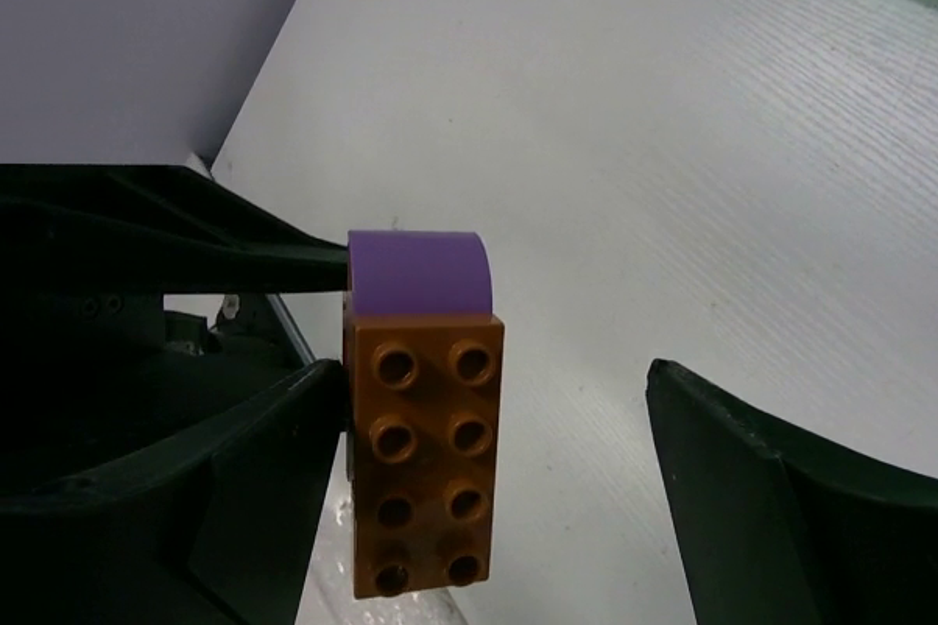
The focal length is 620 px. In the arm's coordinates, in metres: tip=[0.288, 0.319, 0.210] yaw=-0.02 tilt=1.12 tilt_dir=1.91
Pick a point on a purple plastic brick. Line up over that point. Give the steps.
Purple plastic brick: at (402, 271)
Spot straight below the gripper: (493, 371)
Offset right in the picture ≈ -0.005 m
Offset up in the picture ≈ 0.021 m
Picture right, in the arm's axes = (cos(yaw), sin(yaw)) = (cos(-0.02), sin(-0.02)) = (1.000, -0.020)
Picture up, in the arm's axes = (-sin(yaw), cos(yaw)) = (0.020, 1.000)
Move = offset right × picture right + offset up × picture up = -0.005 × (1.000, -0.020) + 0.021 × (0.020, 1.000) = (-0.005, 0.021) m
New position = tip + move = (0.288, 0.319) + (-0.005, 0.021) = (0.283, 0.340) m
Distance to move = √((-0.005)² + 0.021²) = 0.022 m
Already lined up (within 0.02 m)? 0.022 ≥ 0.02, so no
